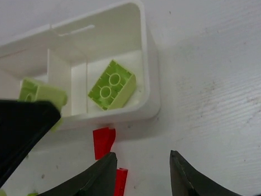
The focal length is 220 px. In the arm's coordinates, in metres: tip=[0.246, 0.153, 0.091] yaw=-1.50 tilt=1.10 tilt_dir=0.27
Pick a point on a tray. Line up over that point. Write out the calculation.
Tray: at (150, 65)
Where the gripper would land: (172, 160)
Gap right in the image ≈ -0.003 m
Gap up in the image ≈ 0.078 m
Image right, in the arm's axes = (cos(yaw), sin(yaw)) = (cos(-1.50), sin(-1.50)) = (0.071, -0.997)
Image up, in the arm's axes = (-sin(yaw), cos(yaw)) = (0.997, 0.071)
Move = gap right × image right + gap up × image up = -0.003 × (0.071, -0.997) + 0.078 × (0.997, 0.071) = (0.078, 0.009) m
New position = tip + move = (0.246, 0.153) + (0.078, 0.009) = (0.324, 0.162) m
Length of the move = √(0.078² + 0.009²) = 0.079 m
Lined up before the move (within 0.02 m)? 0.079 ≥ 0.02, so no
